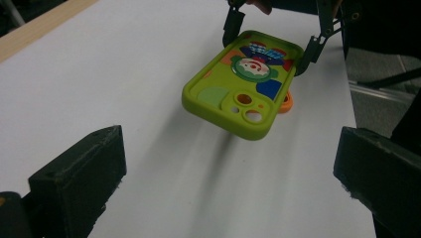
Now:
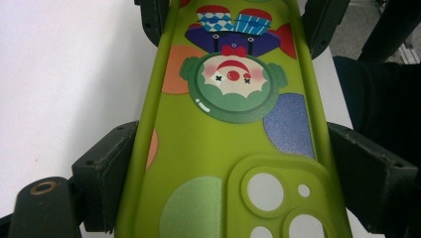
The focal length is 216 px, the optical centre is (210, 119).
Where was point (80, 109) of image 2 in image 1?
[172, 107]
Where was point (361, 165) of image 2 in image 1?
on the gripper
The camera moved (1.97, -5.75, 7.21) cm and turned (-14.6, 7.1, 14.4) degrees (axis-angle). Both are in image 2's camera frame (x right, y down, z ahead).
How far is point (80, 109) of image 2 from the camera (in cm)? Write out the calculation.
Same point in image 1: (172, 107)
Lens distortion: small
With the camera's turn undone = (172, 107) rotated by (14.6, -7.1, -14.4) degrees = (132, 63)
Parallax in x = 132 − 80 = 52 px
Pixels from centre = 132 − 210 = -78 px
Depth = (focal length × move right − pixels from centre × move ahead) / parallax = (216 × 1.97 − (-78) × 7.21) / 52 = (425.52 − (-562.38)) / 52 = 987.9 / 52 = 19.0 cm
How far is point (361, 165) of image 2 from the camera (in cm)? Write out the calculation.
Same point in image 1: it moves with the camera, so can't triangulate
Depth by eye ≈ 6.8 cm
